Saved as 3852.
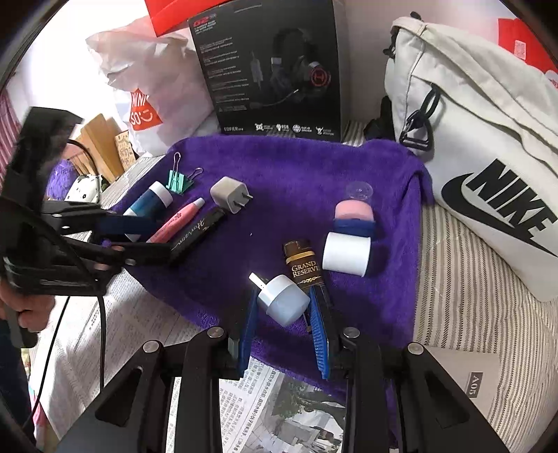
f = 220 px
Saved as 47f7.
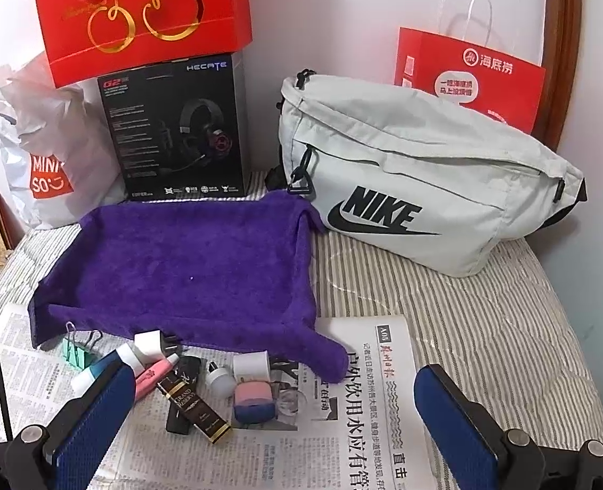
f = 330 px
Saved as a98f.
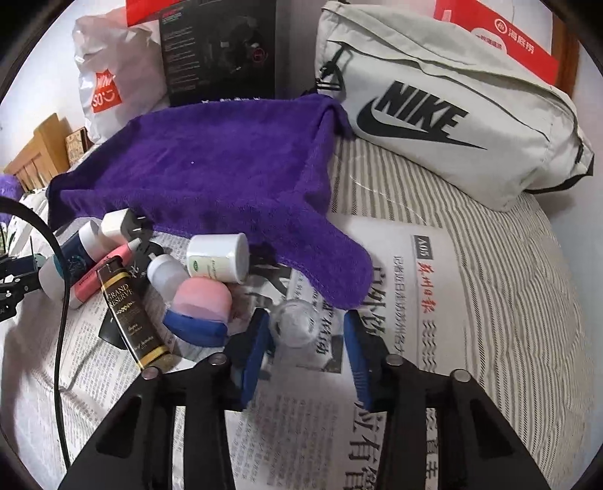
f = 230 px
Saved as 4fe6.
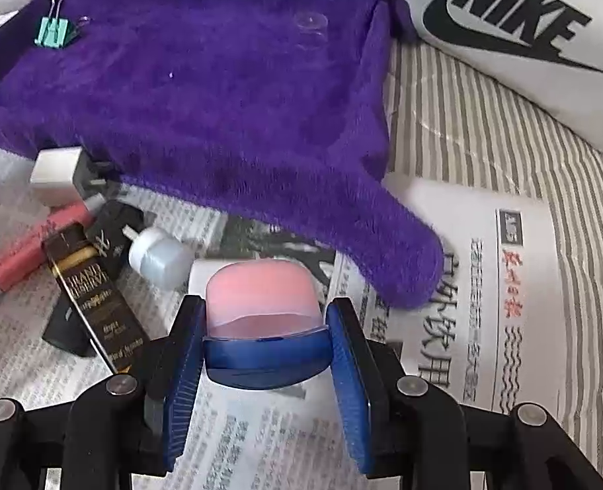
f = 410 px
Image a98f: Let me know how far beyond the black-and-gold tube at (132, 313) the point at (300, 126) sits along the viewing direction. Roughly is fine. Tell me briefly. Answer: Around 139 millimetres, I think.
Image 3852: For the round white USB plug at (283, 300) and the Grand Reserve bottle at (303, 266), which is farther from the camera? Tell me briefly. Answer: Farther: the Grand Reserve bottle
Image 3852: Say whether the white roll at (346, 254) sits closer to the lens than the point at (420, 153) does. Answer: Yes.
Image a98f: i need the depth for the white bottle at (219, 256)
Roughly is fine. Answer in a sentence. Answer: Its depth is about 119 millimetres.
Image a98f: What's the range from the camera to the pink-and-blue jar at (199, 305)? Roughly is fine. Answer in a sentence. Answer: It's about 111 millimetres away.
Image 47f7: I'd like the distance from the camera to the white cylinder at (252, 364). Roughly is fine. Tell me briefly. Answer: Depth: 276 millimetres.
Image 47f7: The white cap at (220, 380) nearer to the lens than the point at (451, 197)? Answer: Yes.
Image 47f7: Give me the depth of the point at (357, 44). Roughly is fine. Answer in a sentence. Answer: It's about 453 millimetres away.
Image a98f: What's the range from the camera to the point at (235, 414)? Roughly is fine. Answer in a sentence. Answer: The camera is 93 millimetres from the point at (235, 414).
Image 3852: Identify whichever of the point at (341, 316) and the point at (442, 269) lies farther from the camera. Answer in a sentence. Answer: The farther one is the point at (442, 269).
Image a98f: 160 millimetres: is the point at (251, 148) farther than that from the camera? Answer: Yes.
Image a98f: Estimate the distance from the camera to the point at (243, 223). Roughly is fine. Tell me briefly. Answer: 134 millimetres.
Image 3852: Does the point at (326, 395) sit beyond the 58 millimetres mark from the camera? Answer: Yes.
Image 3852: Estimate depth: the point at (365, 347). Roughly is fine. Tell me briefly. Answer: 66 millimetres.
